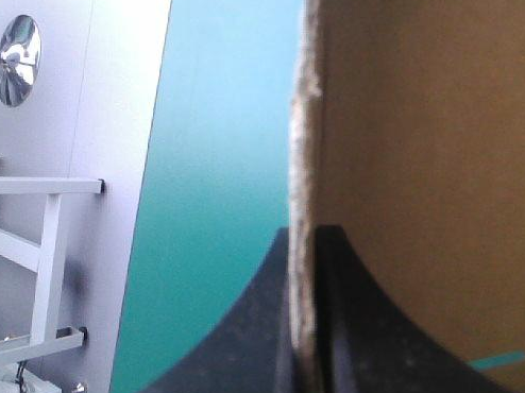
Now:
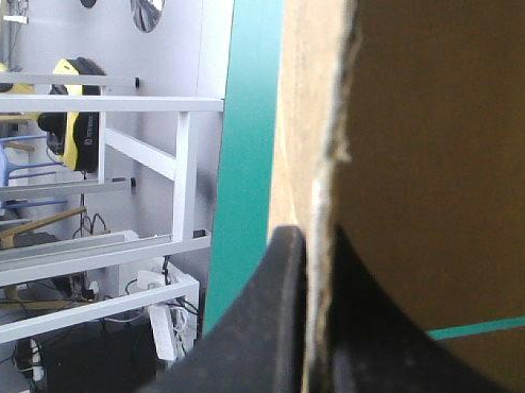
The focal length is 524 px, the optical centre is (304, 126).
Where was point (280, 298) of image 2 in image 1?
on the gripper
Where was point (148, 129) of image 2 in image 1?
[5, 213]
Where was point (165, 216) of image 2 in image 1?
[21, 314]
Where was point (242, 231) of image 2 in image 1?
[161, 325]
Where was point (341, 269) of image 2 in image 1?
on the gripper
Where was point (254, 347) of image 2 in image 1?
on the gripper
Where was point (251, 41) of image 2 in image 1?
[180, 126]
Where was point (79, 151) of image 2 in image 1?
out of view
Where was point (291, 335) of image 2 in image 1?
on the gripper
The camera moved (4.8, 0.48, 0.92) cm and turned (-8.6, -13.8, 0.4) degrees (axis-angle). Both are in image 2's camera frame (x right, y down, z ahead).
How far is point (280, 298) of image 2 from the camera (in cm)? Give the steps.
Same point in image 1: it moves with the camera, so can't triangulate
Depth ≈ 8.5 cm
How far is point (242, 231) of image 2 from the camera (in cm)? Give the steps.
Same point in image 1: (161, 325)
Lens distortion: small
With the camera's turn undone = (161, 325) rotated by (8.6, 13.8, -0.4) degrees = (295, 234)
Shift in x = 295 − 242 = 53 px
Pixels from centre = 295 − 304 = -9 px
Depth = (focal length × move right − pixels from centre × move ahead) / shift = (524 × 4.8 − (-9) × 0.92) / 53 = (2515.2 − (-8.28)) / 53 = 2523.48 / 53 = 47.6 cm
